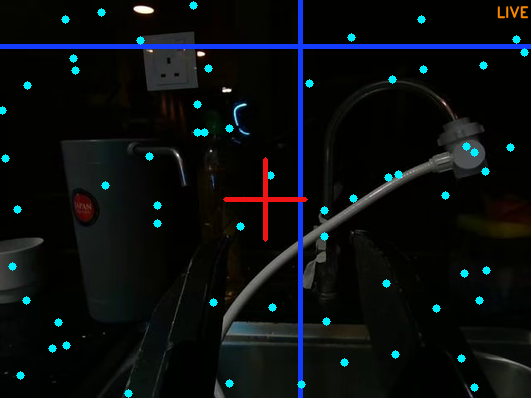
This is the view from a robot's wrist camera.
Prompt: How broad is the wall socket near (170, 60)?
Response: Something like 82 mm.

